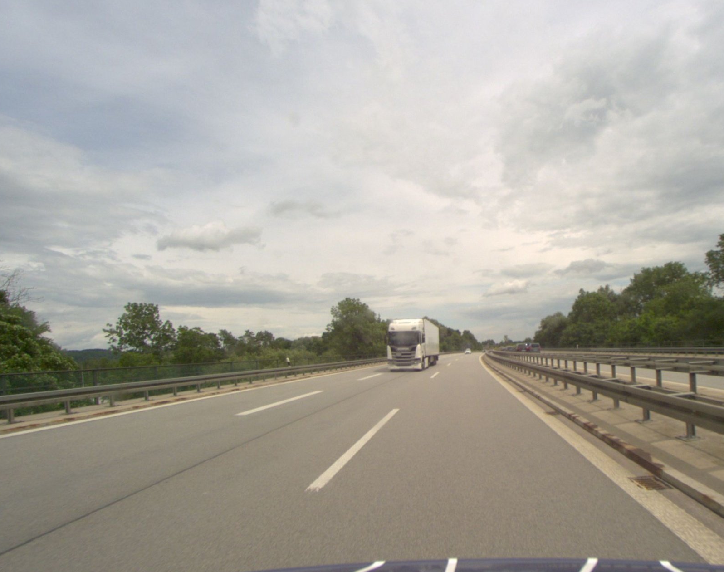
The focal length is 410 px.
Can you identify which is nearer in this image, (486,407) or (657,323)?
(486,407)

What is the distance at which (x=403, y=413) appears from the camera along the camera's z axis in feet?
34.5

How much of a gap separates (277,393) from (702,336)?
5809 centimetres

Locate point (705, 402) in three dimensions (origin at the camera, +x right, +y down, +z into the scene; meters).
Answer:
(6.07, 1.98, 5.99)

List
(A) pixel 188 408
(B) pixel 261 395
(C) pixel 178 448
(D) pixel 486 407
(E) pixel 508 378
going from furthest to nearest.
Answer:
(E) pixel 508 378 > (B) pixel 261 395 > (A) pixel 188 408 > (D) pixel 486 407 > (C) pixel 178 448

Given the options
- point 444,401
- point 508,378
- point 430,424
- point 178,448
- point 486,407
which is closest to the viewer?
point 178,448

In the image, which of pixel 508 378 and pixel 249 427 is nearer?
pixel 249 427

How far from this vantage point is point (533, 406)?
9994 mm

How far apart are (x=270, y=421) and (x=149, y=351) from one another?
195 ft

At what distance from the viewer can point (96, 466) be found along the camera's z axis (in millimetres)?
6945

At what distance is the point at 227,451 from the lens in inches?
291

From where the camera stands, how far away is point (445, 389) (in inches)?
611

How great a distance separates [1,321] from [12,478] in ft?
75.8

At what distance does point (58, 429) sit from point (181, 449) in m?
4.88

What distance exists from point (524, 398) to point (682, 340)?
183ft

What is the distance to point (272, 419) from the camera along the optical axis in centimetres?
1085

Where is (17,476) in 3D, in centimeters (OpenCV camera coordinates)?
(-473, 276, 673)

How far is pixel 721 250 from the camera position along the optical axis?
1840 inches

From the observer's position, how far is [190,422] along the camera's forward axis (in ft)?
35.9

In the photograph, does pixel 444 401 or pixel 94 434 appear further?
pixel 444 401

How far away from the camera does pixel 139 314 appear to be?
2582 inches

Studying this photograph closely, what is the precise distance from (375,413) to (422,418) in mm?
1778

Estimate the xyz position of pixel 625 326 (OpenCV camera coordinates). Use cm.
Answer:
(5035, 709, 6992)
